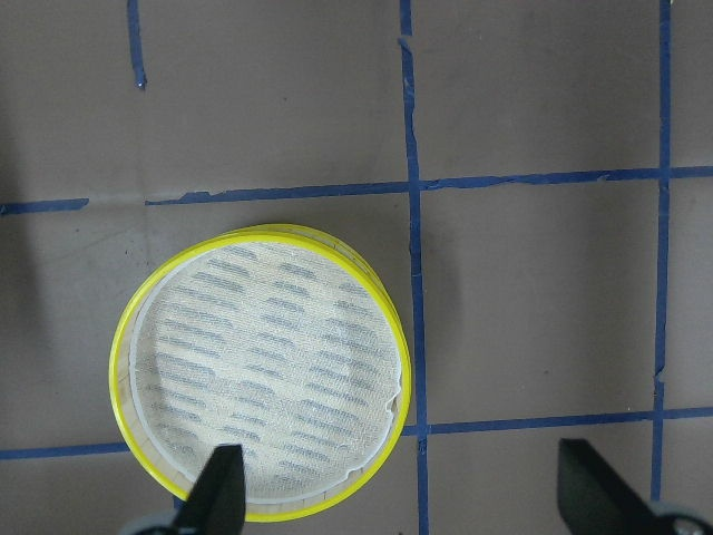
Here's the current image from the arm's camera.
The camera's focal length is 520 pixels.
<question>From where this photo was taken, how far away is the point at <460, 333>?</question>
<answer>approximately 50.1 centimetres</answer>
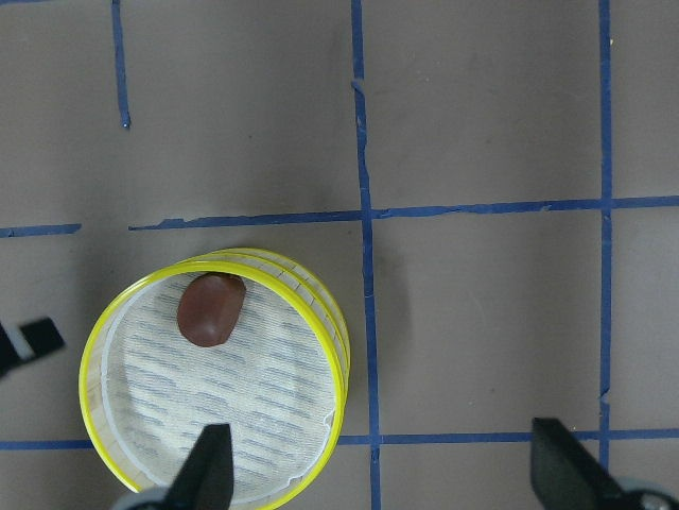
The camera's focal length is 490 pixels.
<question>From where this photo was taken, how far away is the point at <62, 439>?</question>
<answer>approximately 54.7 centimetres</answer>
